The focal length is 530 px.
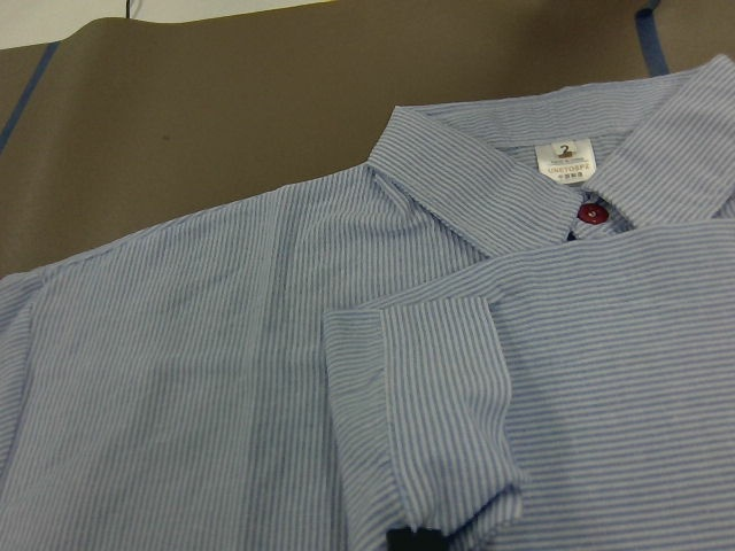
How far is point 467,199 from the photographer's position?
0.250 meters

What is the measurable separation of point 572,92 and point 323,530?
9.41 inches

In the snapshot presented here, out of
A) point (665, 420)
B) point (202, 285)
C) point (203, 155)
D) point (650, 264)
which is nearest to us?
point (665, 420)

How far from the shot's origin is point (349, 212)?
261 millimetres

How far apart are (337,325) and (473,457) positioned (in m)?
0.082

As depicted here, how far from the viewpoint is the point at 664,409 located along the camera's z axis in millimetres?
188

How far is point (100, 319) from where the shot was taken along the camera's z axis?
254 millimetres

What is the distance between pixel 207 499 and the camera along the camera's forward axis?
20.1cm

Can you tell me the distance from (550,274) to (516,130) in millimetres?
90

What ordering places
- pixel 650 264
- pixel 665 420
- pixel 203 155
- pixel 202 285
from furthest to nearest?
pixel 203 155
pixel 202 285
pixel 650 264
pixel 665 420

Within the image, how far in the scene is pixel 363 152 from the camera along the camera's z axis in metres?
0.287

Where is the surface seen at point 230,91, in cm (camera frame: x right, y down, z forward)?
(-8.7, -11.4, 33.2)

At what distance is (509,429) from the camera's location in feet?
0.636

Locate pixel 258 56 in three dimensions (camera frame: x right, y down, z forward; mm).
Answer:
(-71, -141, 345)

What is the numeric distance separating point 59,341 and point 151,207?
8.4 cm

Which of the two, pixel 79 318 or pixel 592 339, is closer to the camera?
pixel 592 339

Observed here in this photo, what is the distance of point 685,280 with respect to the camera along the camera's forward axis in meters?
0.210

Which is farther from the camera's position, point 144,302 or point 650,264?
point 144,302

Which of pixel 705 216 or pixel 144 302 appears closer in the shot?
pixel 705 216

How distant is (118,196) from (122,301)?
0.242ft

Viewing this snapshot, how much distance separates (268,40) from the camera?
0.352m

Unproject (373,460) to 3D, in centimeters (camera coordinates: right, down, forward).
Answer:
(0.2, 6.2, 17.7)

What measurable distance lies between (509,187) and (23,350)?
24.1 centimetres
